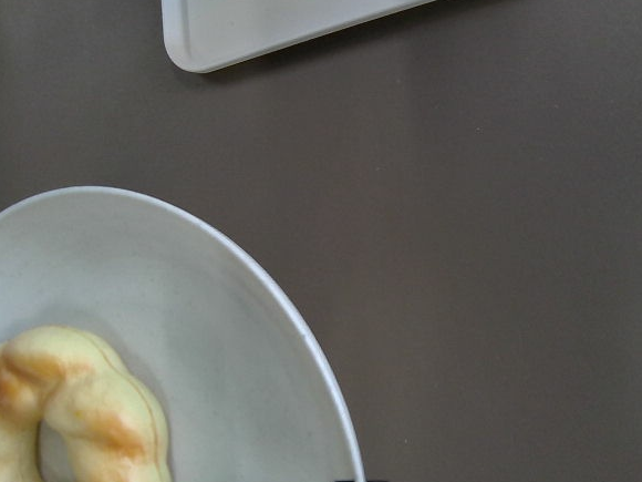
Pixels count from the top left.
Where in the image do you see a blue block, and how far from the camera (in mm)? Not found
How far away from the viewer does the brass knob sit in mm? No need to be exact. Not in view
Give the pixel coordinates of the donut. (60, 420)
